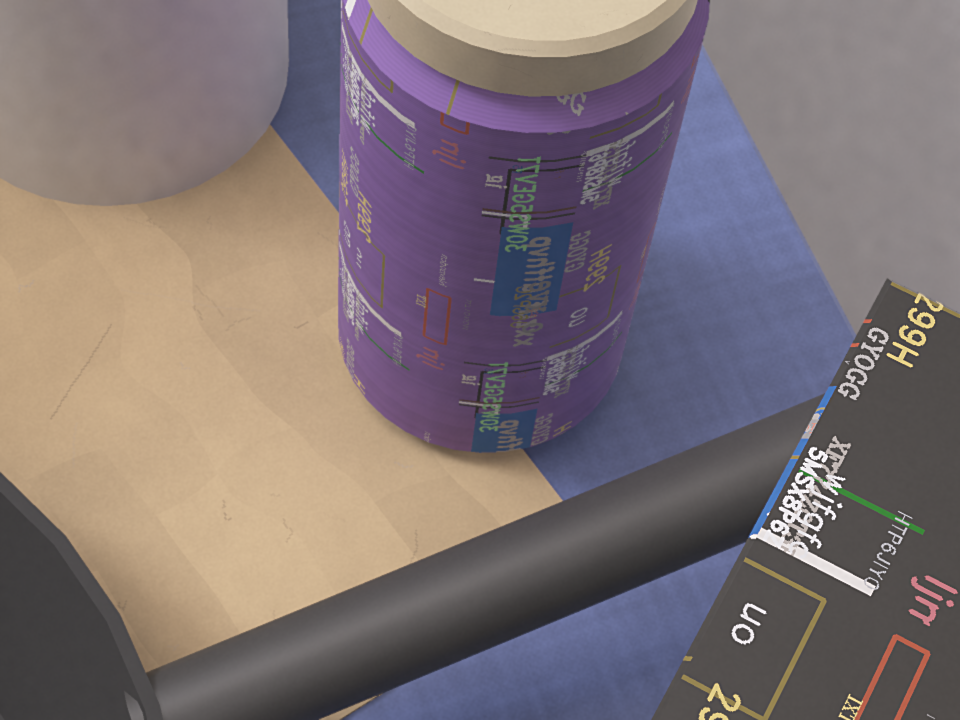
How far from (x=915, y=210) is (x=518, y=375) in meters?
0.745

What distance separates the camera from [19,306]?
48.3 centimetres

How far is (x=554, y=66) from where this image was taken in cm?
34.6

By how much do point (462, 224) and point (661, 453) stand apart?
0.371 feet

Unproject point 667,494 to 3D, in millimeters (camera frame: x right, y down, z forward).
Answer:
(37, 27, 397)

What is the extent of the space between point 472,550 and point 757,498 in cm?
5.8

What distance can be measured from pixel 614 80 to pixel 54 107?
0.544ft

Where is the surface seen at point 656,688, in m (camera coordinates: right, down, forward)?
(0.040, 0.074, 0.446)

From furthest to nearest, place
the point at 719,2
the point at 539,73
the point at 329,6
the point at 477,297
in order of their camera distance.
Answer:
the point at 719,2
the point at 329,6
the point at 477,297
the point at 539,73

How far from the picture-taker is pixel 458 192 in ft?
1.236

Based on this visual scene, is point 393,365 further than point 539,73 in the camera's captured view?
Yes

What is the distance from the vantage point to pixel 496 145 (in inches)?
14.22

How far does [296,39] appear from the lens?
53.1 centimetres

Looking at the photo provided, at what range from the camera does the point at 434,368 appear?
435 millimetres

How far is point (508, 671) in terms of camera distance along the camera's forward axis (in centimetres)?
44.6

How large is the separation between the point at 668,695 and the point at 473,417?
23.6 centimetres

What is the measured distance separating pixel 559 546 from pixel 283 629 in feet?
0.187

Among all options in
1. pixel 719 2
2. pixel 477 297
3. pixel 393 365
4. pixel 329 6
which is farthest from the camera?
pixel 719 2

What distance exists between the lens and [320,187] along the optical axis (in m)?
0.508

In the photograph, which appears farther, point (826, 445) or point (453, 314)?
point (453, 314)

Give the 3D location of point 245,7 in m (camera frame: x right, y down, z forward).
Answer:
(-0.055, -0.082, 0.464)

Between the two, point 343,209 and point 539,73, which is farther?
point 343,209

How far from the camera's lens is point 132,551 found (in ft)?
1.486
